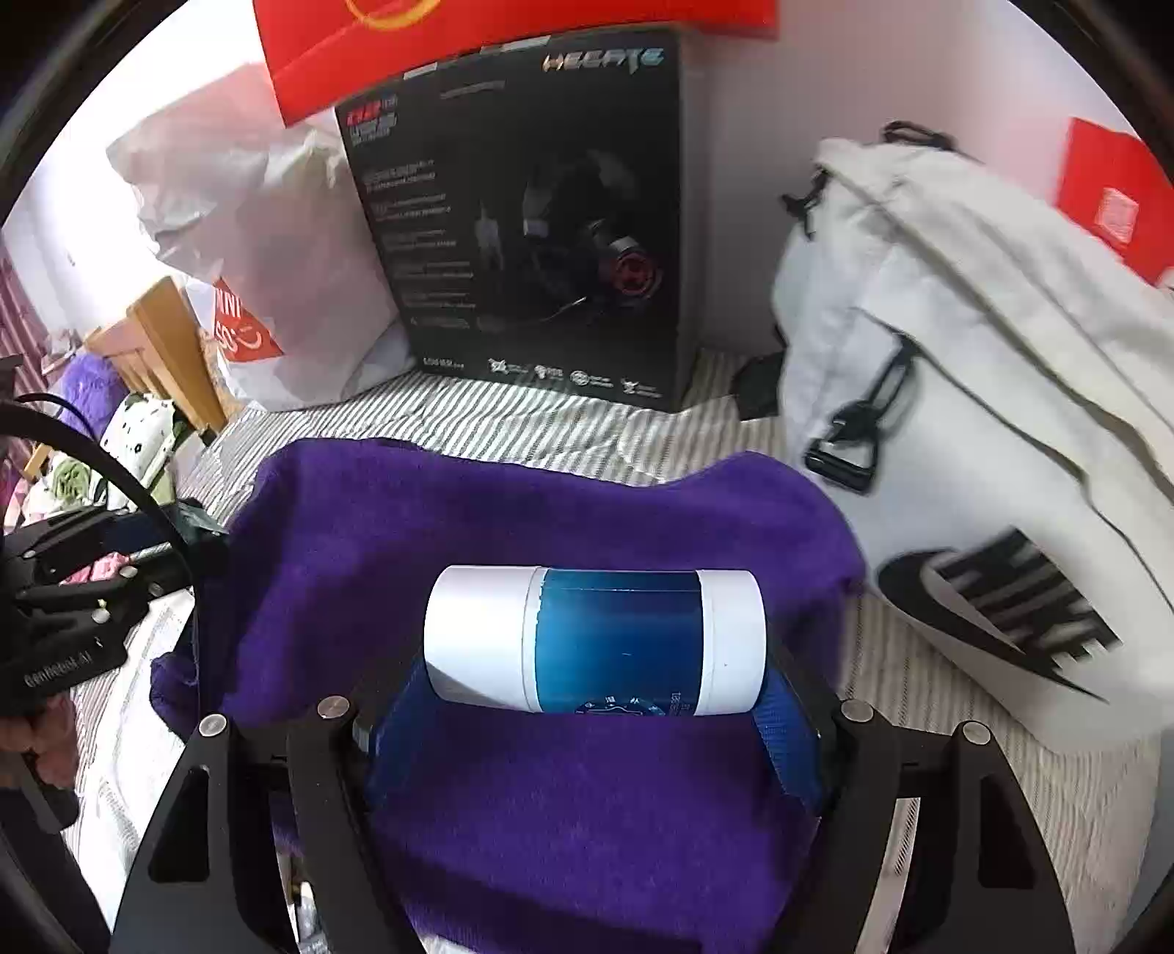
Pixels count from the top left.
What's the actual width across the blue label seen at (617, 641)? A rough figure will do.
3 cm
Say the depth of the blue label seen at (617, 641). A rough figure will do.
9 cm
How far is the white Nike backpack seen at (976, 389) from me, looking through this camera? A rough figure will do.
12 cm
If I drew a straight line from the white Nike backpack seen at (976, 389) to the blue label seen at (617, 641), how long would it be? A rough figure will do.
15 cm
